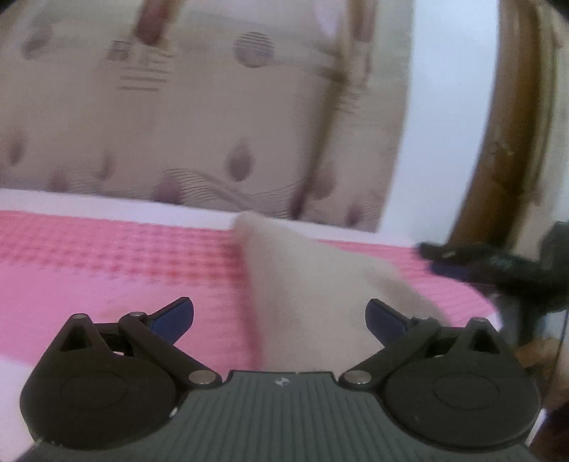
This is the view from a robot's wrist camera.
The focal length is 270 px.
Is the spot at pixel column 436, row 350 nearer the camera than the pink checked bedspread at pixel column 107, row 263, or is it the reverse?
It's the spot at pixel column 436, row 350.
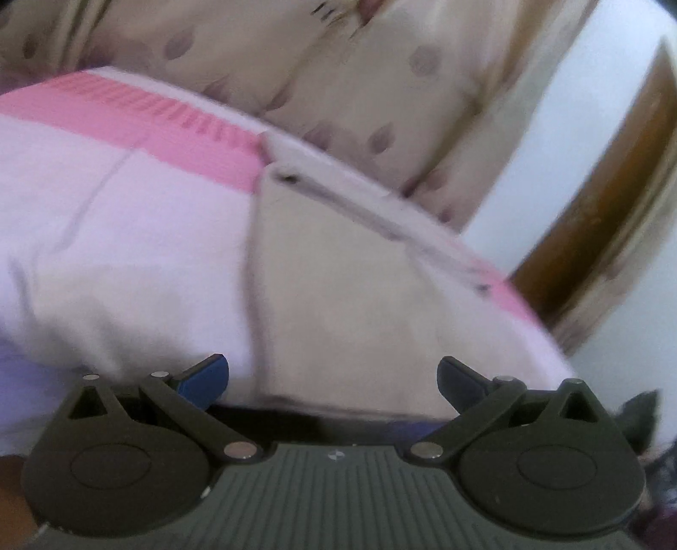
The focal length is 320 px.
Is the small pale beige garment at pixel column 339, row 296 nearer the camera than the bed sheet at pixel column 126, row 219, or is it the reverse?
It's the bed sheet.
